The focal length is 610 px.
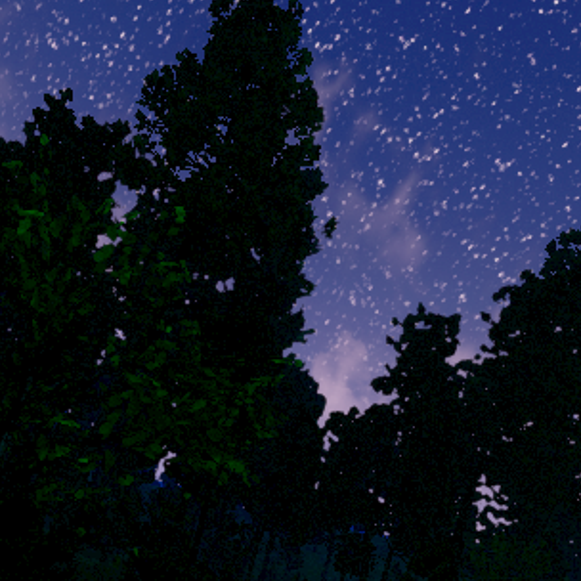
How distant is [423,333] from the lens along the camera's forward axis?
6830cm

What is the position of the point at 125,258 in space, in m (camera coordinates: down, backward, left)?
(-0.60, -11.49, 3.21)

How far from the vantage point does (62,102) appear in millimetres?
53097

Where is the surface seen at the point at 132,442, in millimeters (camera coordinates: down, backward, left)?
(2592, -9928, 2705)

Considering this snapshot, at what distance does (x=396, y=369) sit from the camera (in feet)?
214

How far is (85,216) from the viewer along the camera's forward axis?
1547 cm

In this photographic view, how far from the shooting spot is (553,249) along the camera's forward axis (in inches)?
3305

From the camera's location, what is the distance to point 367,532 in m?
58.0

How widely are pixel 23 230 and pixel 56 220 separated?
3852 millimetres

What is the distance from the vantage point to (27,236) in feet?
36.4

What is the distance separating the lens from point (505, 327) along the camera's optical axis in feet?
222

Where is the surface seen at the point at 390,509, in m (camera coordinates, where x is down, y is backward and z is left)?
(22.27, -62.75, -9.72)

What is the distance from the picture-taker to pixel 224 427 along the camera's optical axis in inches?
432
